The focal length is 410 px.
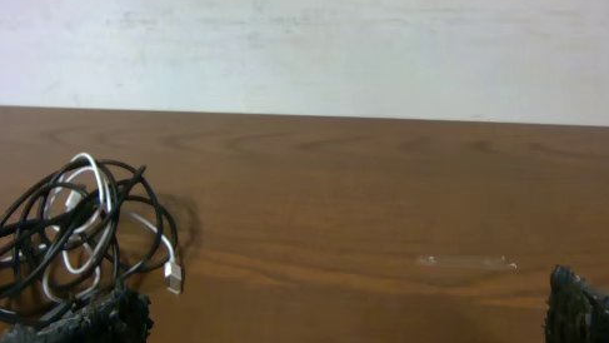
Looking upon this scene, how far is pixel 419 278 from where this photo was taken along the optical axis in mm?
320

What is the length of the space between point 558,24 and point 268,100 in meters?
0.41

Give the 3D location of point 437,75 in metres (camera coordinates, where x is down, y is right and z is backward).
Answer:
(-0.134, 0.186, -0.556)

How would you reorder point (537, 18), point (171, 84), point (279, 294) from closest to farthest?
point (279, 294) < point (537, 18) < point (171, 84)

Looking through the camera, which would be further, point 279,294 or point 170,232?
point 170,232

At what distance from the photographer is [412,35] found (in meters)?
0.54

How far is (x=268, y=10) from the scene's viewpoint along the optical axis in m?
0.57

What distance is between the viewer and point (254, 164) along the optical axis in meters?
0.51

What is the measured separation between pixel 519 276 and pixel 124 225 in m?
0.37

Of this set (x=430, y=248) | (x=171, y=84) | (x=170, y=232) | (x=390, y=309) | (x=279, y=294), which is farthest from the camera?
(x=171, y=84)

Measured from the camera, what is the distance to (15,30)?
0.67 metres

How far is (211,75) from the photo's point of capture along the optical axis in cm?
63.2

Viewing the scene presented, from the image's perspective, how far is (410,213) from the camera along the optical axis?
0.40 metres

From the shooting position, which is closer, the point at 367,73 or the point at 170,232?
the point at 170,232

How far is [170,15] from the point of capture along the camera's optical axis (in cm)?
60.3

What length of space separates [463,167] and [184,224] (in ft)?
1.03

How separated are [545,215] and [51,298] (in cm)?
42.9

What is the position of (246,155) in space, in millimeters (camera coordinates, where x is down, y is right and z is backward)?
(-20, -72, -527)

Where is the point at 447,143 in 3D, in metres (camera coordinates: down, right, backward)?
(-0.037, 0.187, -0.519)

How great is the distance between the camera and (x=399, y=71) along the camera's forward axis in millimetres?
566

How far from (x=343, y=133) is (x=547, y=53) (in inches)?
11.42

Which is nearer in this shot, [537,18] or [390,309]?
[390,309]

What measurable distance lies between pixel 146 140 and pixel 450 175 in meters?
0.41
